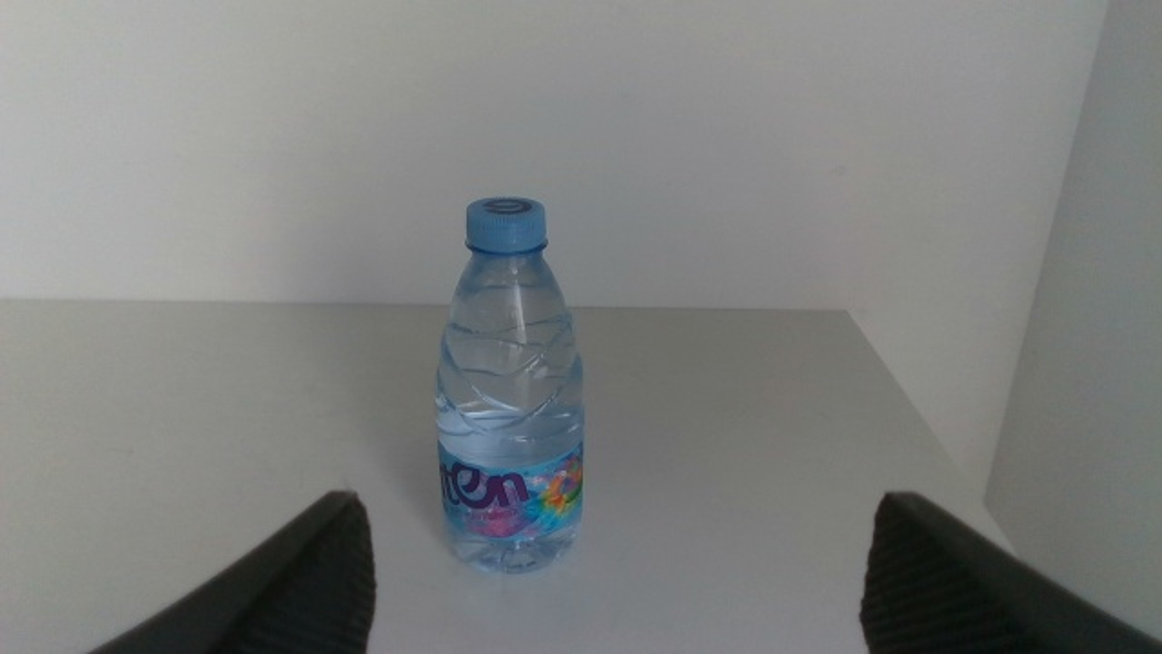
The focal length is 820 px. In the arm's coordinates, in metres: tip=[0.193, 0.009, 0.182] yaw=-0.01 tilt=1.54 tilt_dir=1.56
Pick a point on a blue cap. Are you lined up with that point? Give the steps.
Blue cap: at (507, 227)
Where the gripper would land if lowered vertically: below the image
Offset right in the image: about -0.035 m
Offset up in the image: about 0.213 m
Image right, in the arm's axes = (cos(yaw), sin(yaw)) = (cos(-0.01), sin(-0.01)) = (1.000, -0.010)
Image up, in the arm's axes = (-sin(yaw), cos(yaw)) = (0.010, 1.000)
Move = offset right * image right + offset up * image up = -0.035 * (1.000, -0.010) + 0.213 * (0.010, 1.000) = (-0.033, 0.213) m
Goal = tip + move = (0.193, 0.009) + (-0.033, 0.213) = (0.160, 0.222) m
Length of the move = sqrt((-0.033)^2 + 0.213^2) = 0.216 m
Lined up (within 0.02 m)? 0.216 >= 0.02, so no
